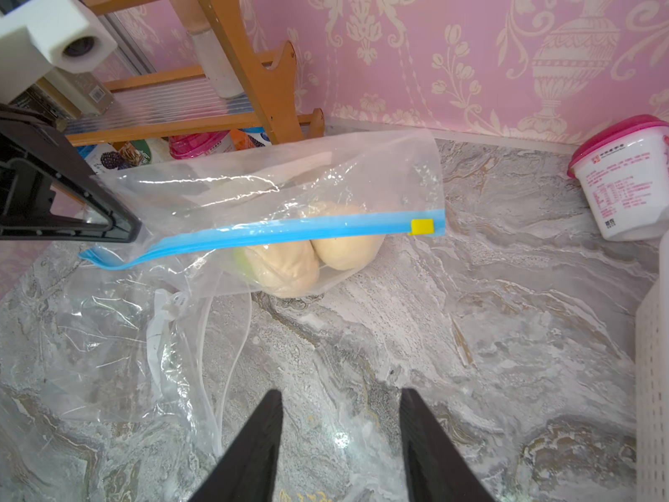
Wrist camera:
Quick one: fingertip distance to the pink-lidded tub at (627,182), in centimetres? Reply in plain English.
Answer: The separation between the fingertips and the pink-lidded tub at (627,182) measures 40.2 centimetres.
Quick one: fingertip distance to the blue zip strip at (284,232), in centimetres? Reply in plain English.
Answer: The separation between the fingertips and the blue zip strip at (284,232) measures 10.5 centimetres.
